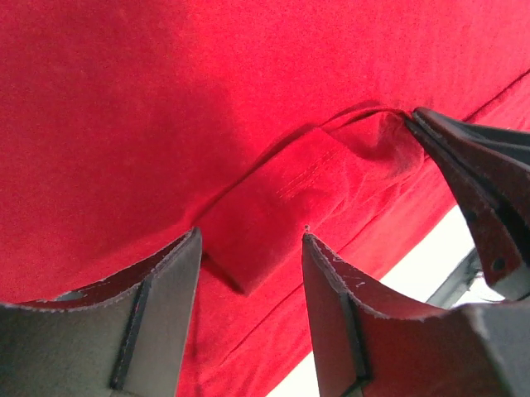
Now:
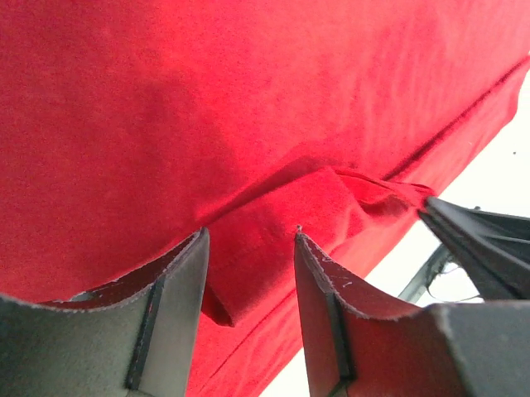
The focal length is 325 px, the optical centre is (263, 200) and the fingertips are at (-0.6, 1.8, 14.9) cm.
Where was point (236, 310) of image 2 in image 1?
[247, 282]
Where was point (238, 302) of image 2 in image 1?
[247, 274]
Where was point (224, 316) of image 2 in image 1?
[238, 288]
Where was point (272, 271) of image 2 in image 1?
[277, 240]
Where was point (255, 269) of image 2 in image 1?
[259, 241]
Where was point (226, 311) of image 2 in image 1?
[238, 284]
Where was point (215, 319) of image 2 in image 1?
[232, 289]
